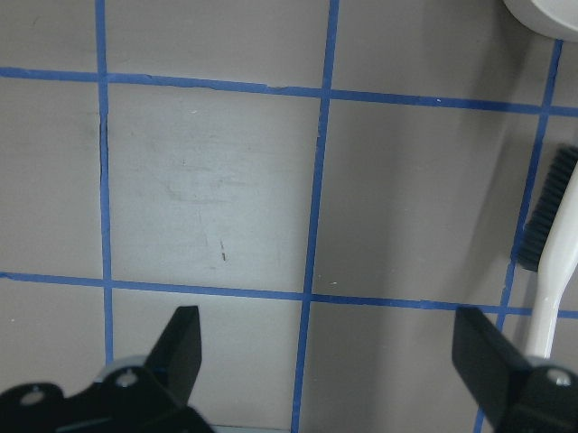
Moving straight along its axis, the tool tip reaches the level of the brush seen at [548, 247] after 0.276 m.
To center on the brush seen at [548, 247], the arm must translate right.
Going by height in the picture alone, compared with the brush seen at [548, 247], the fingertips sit lower.
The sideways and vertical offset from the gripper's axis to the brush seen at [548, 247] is 0.243 m right and 0.051 m down.
